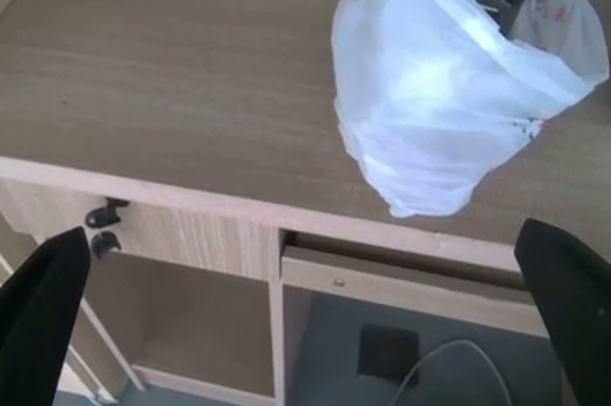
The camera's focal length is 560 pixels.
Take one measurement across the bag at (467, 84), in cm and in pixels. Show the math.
Real size ~ 15.4 cm
Opposite edges: (336, 84), (599, 84)
Size in the image = 599 - 336 = 263 px
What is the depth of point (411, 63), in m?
0.28
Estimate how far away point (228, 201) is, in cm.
37.8
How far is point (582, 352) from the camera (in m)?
0.10
